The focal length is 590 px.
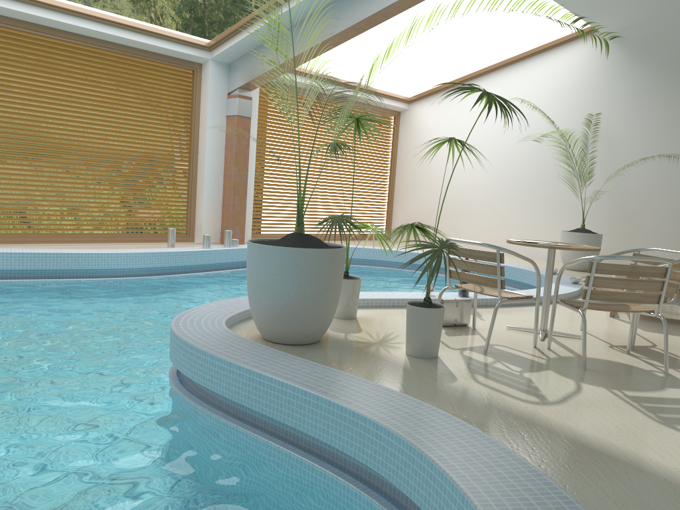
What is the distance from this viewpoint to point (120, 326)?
5030 millimetres

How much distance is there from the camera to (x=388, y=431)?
233 cm

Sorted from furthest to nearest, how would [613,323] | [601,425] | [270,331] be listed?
[613,323] → [270,331] → [601,425]

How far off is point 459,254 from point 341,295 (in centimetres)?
101

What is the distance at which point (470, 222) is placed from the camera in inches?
491

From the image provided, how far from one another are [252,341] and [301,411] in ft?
2.82

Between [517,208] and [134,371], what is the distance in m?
9.42

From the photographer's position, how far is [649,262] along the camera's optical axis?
15.6ft

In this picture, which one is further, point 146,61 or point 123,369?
point 146,61

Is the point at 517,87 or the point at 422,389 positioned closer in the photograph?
the point at 422,389

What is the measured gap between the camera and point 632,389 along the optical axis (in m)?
3.36

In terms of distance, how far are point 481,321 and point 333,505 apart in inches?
116

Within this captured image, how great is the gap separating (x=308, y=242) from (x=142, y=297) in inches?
127

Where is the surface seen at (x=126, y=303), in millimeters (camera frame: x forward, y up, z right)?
(5964, -494, -2162)

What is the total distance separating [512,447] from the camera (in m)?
2.42

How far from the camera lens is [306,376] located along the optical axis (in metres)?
2.92

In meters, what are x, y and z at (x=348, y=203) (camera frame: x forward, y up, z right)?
(13.18, 1.15, 0.19)

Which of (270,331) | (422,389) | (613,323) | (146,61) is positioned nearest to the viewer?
(422,389)

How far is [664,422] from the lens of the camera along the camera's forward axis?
2.85 meters

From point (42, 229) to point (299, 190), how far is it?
20.4ft

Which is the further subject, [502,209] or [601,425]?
[502,209]

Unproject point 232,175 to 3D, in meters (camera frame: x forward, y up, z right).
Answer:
(9.97, 1.34, -1.82)

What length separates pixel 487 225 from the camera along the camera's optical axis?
480 inches
